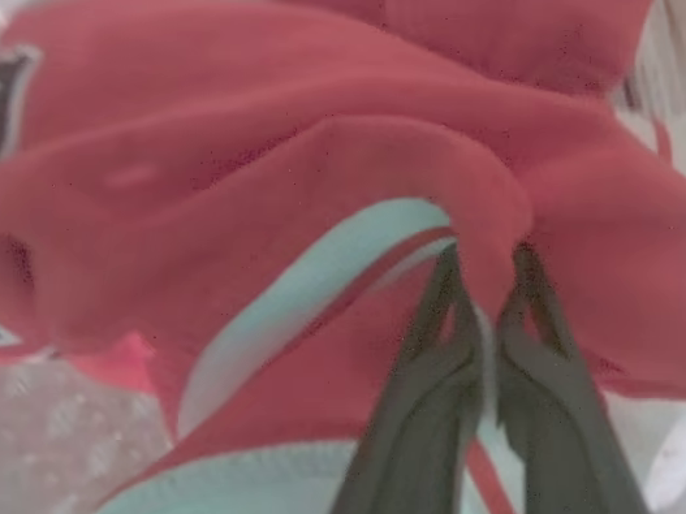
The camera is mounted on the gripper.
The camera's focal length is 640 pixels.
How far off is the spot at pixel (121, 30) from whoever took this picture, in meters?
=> 0.146 m
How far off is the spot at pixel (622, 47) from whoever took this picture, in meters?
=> 0.132 m
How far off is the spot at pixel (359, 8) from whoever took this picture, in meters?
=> 0.147 m
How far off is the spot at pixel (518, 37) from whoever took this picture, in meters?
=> 0.135 m
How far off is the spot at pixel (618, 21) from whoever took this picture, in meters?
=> 0.131 m
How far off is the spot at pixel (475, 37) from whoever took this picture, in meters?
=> 0.137 m
